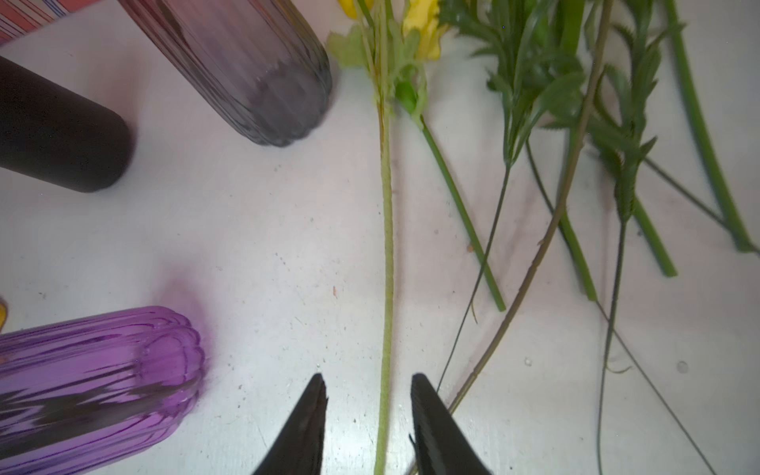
vertical aim offset for the laid stem @ <386, 230>, gripper frame = 0.2 cm up
forward distance from the gripper tips along the gripper's axis to the laid stem @ <386, 230> = 11.9 cm
the laid stem @ <386, 230> left/right of gripper = Right
